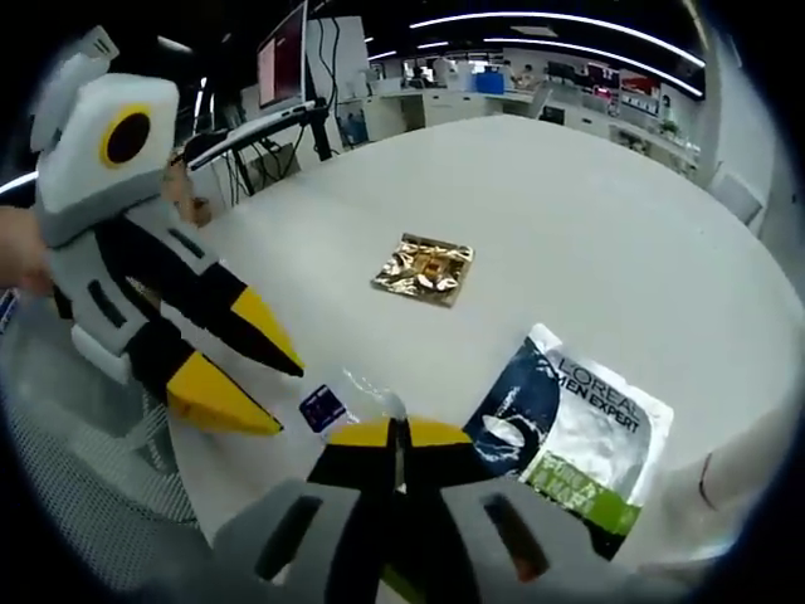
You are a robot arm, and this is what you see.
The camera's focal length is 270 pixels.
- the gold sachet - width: 0.062 m
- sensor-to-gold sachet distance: 0.201 m
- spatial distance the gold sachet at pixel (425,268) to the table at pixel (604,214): 0.238 m
